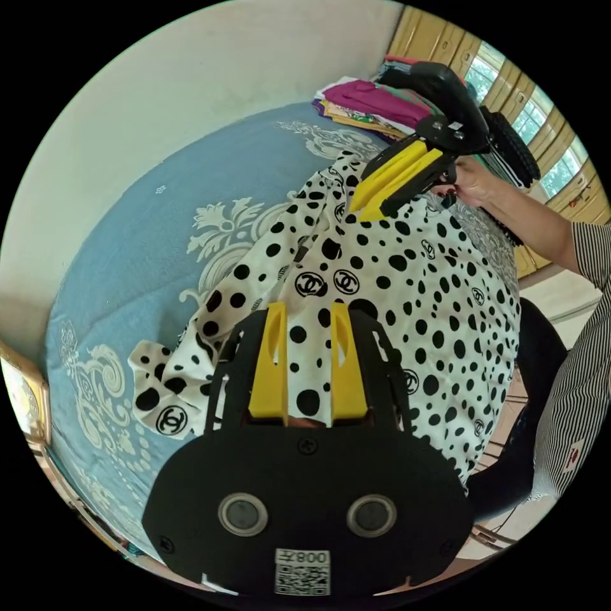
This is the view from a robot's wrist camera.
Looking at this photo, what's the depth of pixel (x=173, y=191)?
I'd estimate 12.3 inches.
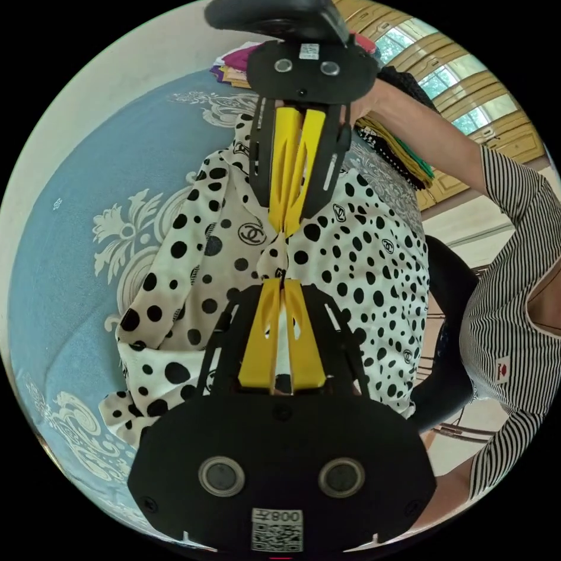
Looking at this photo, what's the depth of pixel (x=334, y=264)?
I'd estimate 13.3 inches.
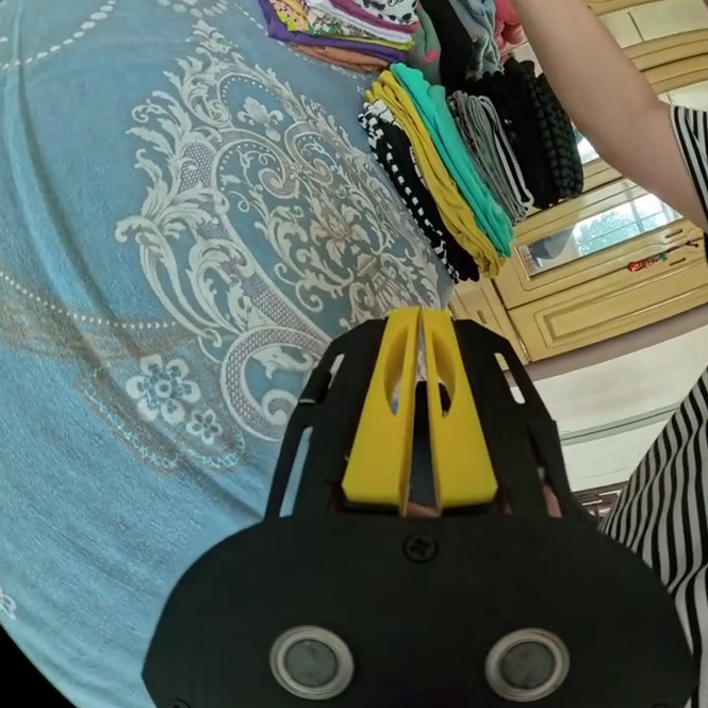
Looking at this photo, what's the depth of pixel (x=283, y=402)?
I'd estimate 9.5 inches.
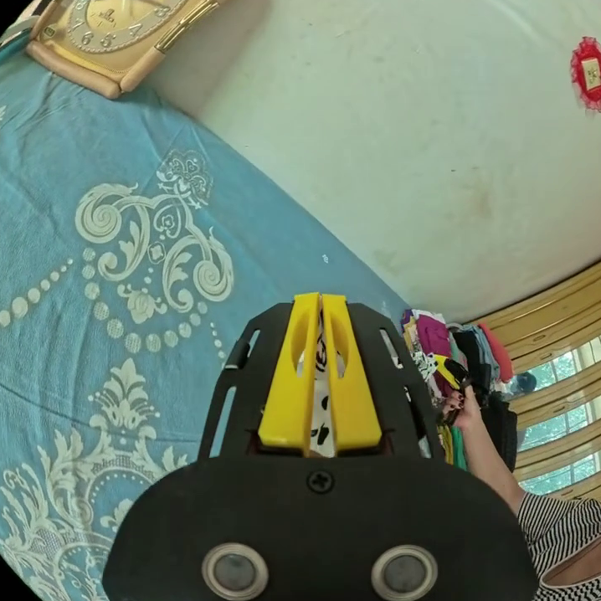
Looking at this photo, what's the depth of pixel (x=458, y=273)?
I'd estimate 49.9 inches.
